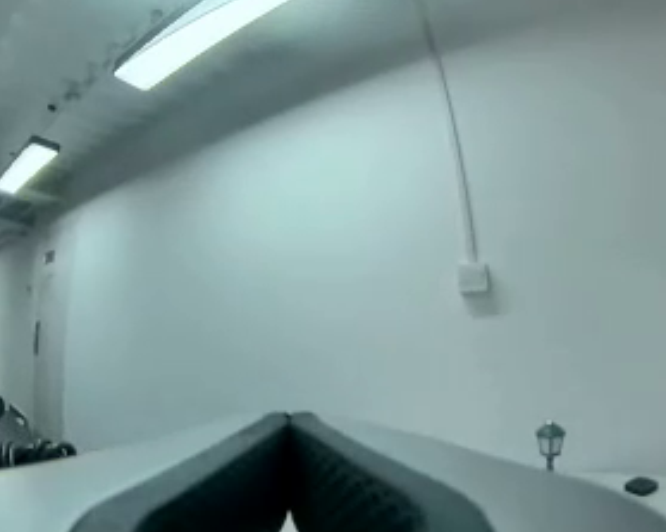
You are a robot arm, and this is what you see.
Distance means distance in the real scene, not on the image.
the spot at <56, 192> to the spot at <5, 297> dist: 2.2 m
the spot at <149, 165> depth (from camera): 2.2 m
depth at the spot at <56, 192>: 3.1 m
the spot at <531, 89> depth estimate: 1.1 m
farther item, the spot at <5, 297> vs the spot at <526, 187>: the spot at <5, 297>
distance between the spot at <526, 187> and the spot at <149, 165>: 2.2 m
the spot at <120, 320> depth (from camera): 2.1 m
